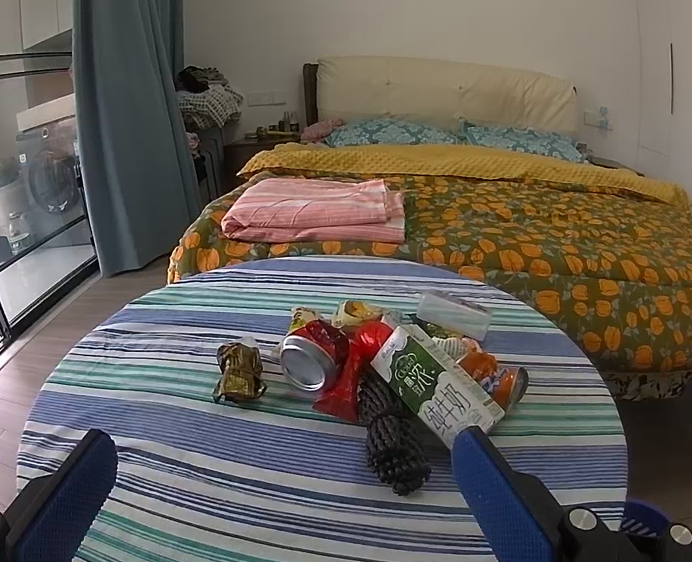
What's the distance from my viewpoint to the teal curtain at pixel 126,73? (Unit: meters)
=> 1.56 meters
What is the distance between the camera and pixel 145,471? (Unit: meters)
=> 0.30 meters
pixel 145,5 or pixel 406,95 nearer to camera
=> pixel 145,5
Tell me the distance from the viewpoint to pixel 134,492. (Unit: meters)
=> 0.27 meters
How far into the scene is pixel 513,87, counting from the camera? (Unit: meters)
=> 2.20 meters
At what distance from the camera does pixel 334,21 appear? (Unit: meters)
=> 2.26 meters
